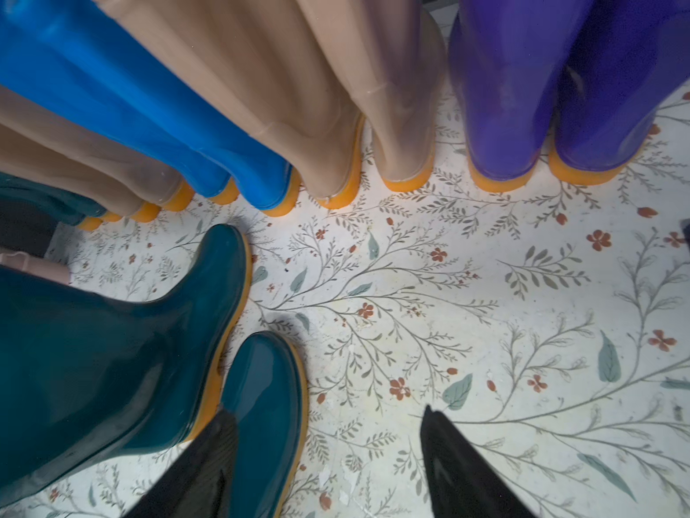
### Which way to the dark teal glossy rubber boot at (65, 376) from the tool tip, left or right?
left

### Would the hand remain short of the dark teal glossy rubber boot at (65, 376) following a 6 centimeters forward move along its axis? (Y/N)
Y

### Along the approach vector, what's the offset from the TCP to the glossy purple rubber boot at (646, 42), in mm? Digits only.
126

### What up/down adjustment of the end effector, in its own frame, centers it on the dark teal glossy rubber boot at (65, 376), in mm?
76 down

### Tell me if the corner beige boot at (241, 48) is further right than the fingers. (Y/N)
N

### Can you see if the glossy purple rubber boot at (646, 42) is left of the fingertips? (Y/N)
N

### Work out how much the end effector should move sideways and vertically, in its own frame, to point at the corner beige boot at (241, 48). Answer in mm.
60 left and 116 up

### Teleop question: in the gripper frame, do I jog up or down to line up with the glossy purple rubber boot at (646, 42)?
up

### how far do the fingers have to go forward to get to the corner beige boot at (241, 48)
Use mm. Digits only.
163

